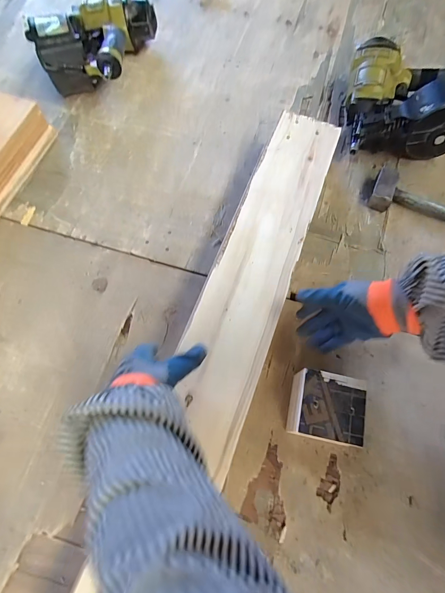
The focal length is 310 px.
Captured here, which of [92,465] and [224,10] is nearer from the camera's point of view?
[92,465]

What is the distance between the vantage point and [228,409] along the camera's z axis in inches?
16.15

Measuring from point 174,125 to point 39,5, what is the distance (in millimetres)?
586

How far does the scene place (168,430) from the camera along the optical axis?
27.5 cm

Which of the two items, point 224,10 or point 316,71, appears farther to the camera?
point 224,10

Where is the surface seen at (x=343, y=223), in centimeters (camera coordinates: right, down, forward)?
(24.3, -14.3, 62.0)

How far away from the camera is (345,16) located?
0.88 m

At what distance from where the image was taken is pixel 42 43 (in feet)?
2.08

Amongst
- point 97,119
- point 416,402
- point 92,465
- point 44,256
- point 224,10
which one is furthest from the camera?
point 224,10

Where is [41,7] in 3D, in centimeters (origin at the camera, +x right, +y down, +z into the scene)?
(-48.3, -77.0, 88.8)

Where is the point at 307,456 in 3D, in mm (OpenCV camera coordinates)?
(131, 247, 454)

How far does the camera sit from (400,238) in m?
0.61

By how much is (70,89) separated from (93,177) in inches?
8.71

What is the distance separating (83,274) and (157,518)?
1.536ft

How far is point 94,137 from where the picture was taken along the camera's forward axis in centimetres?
69.6

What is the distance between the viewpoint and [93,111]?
73.3 centimetres

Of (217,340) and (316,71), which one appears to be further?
(316,71)

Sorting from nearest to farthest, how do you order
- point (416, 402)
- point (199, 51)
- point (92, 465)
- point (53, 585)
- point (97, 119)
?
point (92, 465)
point (53, 585)
point (416, 402)
point (97, 119)
point (199, 51)

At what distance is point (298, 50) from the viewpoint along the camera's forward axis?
832 mm

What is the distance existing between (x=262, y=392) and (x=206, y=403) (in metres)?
0.12

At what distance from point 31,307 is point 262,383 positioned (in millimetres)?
416

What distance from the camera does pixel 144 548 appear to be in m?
0.17

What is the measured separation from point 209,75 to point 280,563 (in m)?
0.99
